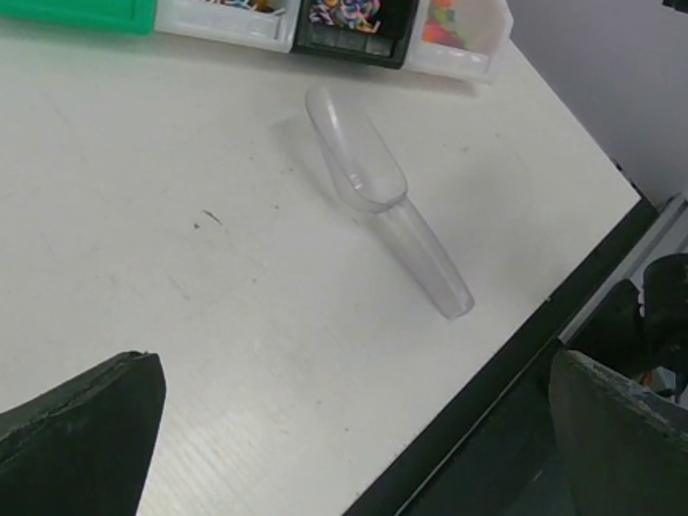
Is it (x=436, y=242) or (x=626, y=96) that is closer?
(x=436, y=242)

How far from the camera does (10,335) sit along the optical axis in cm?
42.4

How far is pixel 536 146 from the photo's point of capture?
75.7 cm

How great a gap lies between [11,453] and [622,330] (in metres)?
0.600

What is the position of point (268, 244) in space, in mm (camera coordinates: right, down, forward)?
(-60, -11, 541)

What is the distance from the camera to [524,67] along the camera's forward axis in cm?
81.4

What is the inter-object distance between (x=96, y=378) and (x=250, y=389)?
36.6 centimetres

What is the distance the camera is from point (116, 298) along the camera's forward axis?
0.466 meters

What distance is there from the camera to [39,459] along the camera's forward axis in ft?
0.307

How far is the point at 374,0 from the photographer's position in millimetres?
676

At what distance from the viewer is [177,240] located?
50.6 centimetres

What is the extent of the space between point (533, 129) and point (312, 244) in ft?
1.140

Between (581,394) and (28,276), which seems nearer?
(581,394)

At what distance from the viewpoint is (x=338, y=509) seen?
470mm

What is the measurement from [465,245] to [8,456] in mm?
576

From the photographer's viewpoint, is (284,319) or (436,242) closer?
(284,319)

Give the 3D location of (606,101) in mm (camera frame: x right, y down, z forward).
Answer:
(340, -202, 867)

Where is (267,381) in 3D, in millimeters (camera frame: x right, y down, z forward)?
(-56, 90, 488)

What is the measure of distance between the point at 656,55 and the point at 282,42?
0.477m

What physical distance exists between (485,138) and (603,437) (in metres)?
0.640

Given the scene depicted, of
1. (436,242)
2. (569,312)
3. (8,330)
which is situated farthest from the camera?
(569,312)

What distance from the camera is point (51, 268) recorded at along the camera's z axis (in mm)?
455

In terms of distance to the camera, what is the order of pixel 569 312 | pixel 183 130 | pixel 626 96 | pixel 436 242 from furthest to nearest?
pixel 626 96
pixel 569 312
pixel 436 242
pixel 183 130
